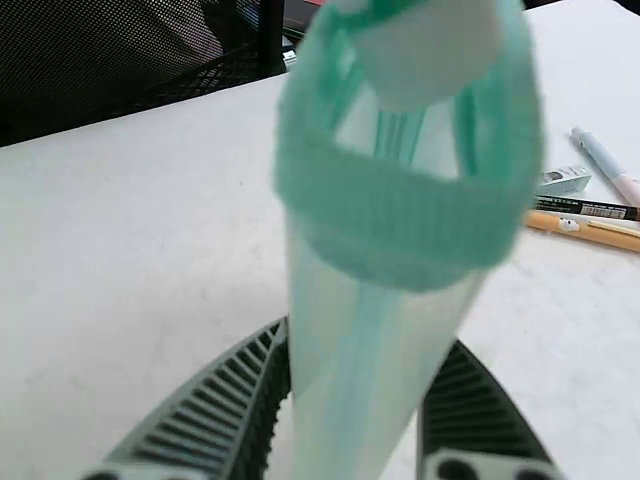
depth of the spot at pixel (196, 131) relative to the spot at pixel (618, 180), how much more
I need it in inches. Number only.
3.6
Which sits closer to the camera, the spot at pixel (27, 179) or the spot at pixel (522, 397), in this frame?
spot at pixel (522, 397)
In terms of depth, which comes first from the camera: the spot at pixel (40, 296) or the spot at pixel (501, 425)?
spot at pixel (501, 425)
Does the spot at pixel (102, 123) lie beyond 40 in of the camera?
No.
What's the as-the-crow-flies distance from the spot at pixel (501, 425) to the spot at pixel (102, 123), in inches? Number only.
17.7
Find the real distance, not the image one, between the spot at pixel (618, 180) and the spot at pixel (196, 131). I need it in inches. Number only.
13.4
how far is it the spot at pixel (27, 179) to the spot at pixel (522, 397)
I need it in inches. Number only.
16.1
